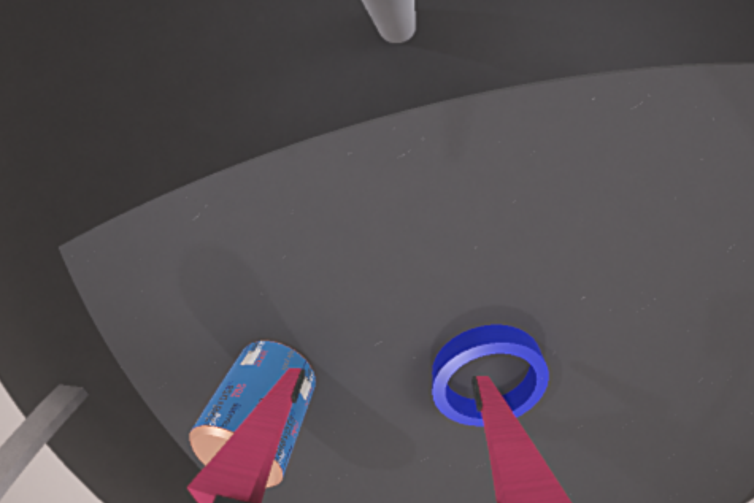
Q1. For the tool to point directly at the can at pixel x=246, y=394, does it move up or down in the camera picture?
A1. Down

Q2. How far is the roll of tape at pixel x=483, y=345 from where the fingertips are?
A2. 0.107 m

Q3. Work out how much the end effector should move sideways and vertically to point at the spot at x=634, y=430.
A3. 0.287 m to the right / 0.204 m down

